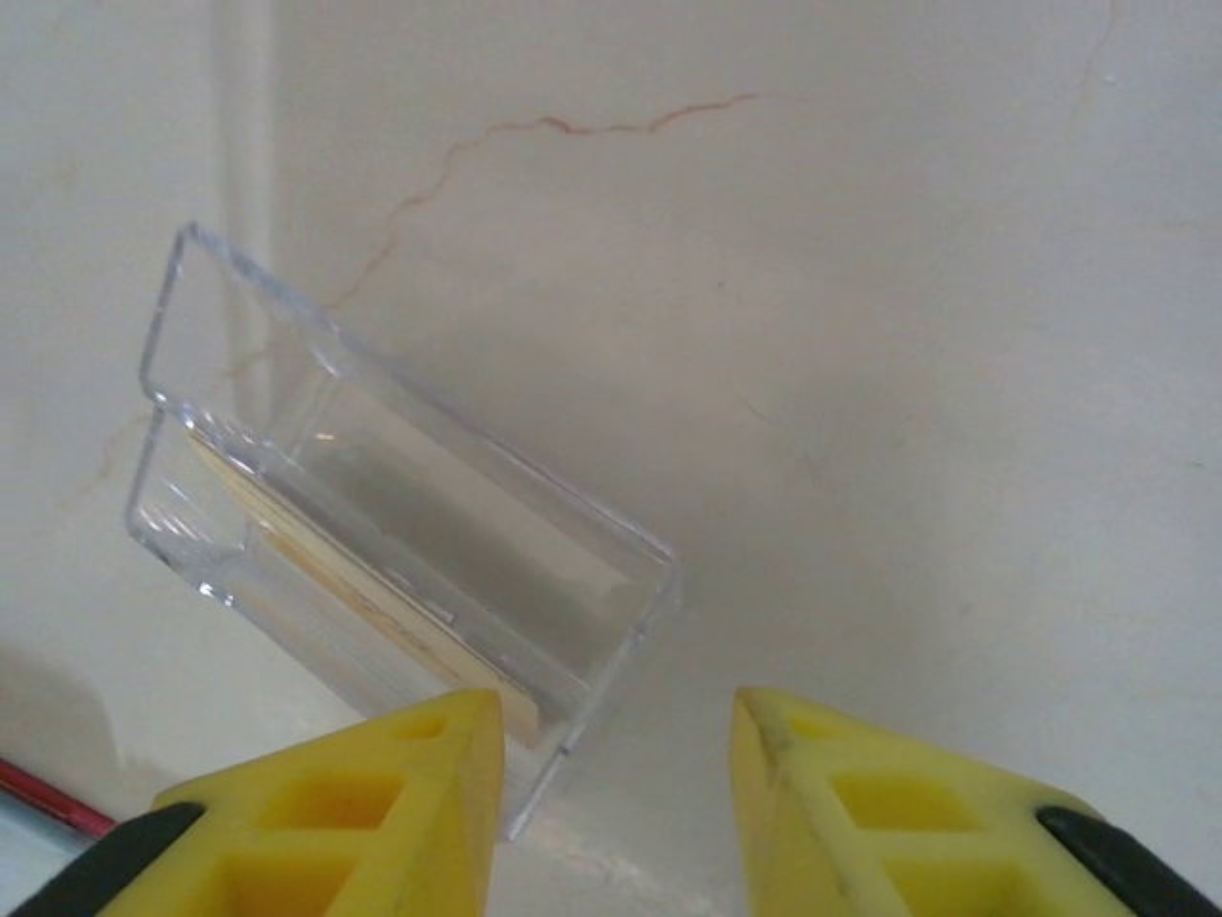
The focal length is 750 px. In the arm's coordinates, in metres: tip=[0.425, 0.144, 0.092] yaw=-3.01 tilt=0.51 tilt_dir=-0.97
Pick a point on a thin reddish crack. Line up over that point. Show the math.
Thin reddish crack: pixel (573, 127)
Going straight down, the gripper lands at: (700, 606)
Error right in the picture ≈ -0.030 m
Error up in the picture ≈ 0.109 m
Picture right, in the arm's axes = (cos(yaw), sin(yaw)) = (cos(-3.01), sin(-3.01)) = (-0.991, -0.131)
Picture up, in the arm's axes = (-sin(yaw), cos(yaw)) = (0.131, -0.991)
Move = error right · picture right + error up · picture up = -0.030 · (-0.991, -0.131) + 0.109 · (0.131, -0.991) = (0.044, -0.104) m
New position = tip + move = (0.425, 0.144) + (0.044, -0.104) = (0.469, 0.040) m
Length of the move = √(0.044² + (-0.104)²) = 0.113 m
Lined up before the move (within 0.02 m)? 0.113 ≥ 0.02, so no
